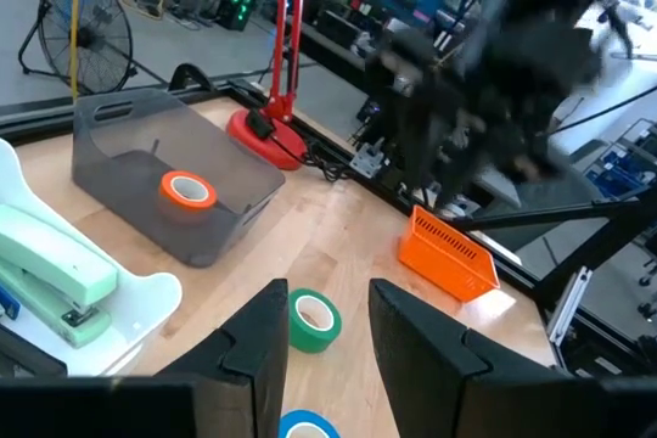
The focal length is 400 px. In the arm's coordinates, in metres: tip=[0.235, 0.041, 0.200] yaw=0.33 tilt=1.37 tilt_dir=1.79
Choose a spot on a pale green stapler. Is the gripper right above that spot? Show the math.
Pale green stapler: pixel (38, 258)
Where the gripper would land: below the image
Error right in the image: about -0.117 m
Error up in the image: about 0.121 m
Image right, in the arm's axes = (cos(yaw), sin(yaw)) = (cos(0.33), sin(0.33)) = (0.946, 0.324)
Image up, in the arm's axes = (-sin(yaw), cos(yaw)) = (-0.324, 0.946)
Move = error right * image right + error up * image up = -0.117 * (0.946, 0.324) + 0.121 * (-0.324, 0.946) = (-0.150, 0.077) m
Goal = tip + move = (0.235, 0.041) + (-0.150, 0.077) = (0.085, 0.118) m
Distance to move = sqrt((-0.150)^2 + 0.077^2) = 0.169 m
Lined up (within 0.02 m)? 0.169 >= 0.02, so no
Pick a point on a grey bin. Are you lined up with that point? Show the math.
Grey bin: pixel (118, 164)
Where the gripper would land: below the image
Error right in the image: about -0.115 m
Error up in the image: about 0.253 m
Image right, in the arm's axes = (cos(yaw), sin(yaw)) = (cos(0.33), sin(0.33)) = (0.946, 0.324)
Image up, in the arm's axes = (-sin(yaw), cos(yaw)) = (-0.324, 0.946)
Move = error right * image right + error up * image up = -0.115 * (0.946, 0.324) + 0.253 * (-0.324, 0.946) = (-0.191, 0.202) m
Goal = tip + move = (0.235, 0.041) + (-0.191, 0.202) = (0.044, 0.243) m
Distance to move = sqrt((-0.191)^2 + 0.202^2) = 0.278 m
Lined up (within 0.02 m)? 0.278 >= 0.02, so no
